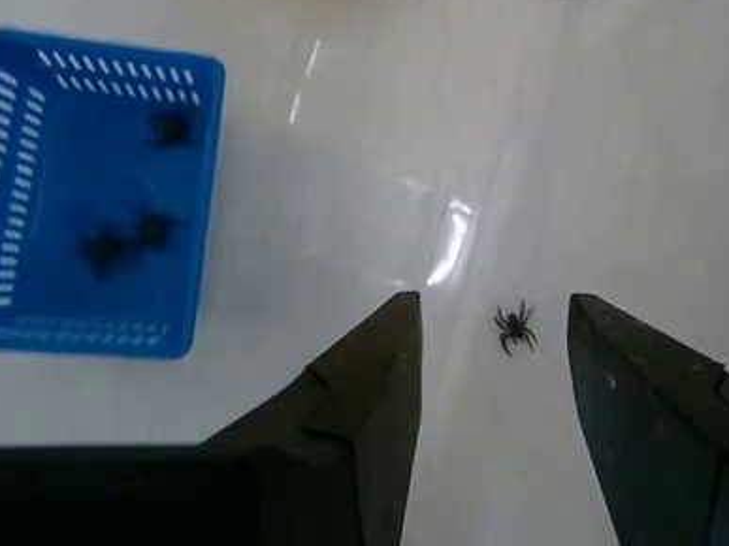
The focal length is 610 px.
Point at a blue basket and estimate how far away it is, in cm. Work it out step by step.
Location: (4, 245)
Edge pixels: (58, 353), (98, 43)
Apparent size = √((98 − 58)² + (353 − 43)²) = 313 px
Physical size ≈ 15.3 cm
Distance = focal length × physical size / apparent size = 610 × 15.3 / 313 = 29.8 cm
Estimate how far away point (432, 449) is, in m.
0.369
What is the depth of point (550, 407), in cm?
38.7
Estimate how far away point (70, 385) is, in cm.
33.2
